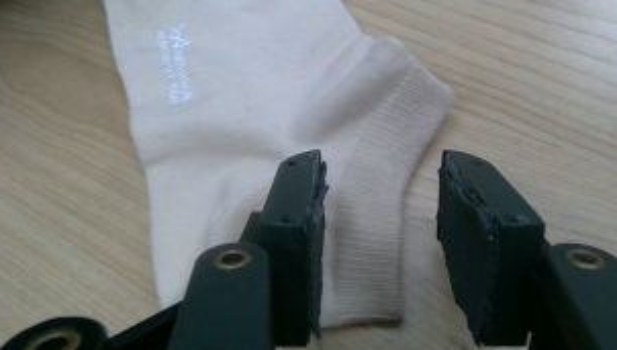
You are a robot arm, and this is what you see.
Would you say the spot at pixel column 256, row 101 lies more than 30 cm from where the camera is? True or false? false
